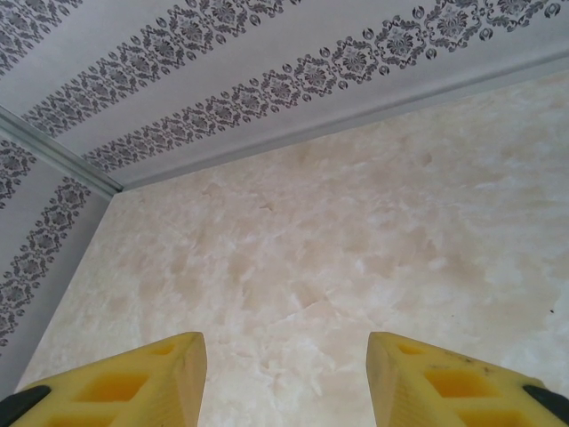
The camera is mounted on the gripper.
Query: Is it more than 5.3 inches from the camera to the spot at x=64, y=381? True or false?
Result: false
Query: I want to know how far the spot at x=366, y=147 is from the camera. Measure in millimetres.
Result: The spot at x=366, y=147 is at a depth of 467 millimetres.
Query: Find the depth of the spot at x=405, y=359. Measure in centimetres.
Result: The spot at x=405, y=359 lies at roughly 7.4 centimetres from the camera.
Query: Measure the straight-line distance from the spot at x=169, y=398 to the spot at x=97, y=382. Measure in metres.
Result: A string stretched from the spot at x=169, y=398 to the spot at x=97, y=382 would measure 0.015 metres.
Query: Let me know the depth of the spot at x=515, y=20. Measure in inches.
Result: The range from the camera to the spot at x=515, y=20 is 14.8 inches.
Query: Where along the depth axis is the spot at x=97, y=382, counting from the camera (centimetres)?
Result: Looking through the camera, the spot at x=97, y=382 is about 6.9 centimetres away.
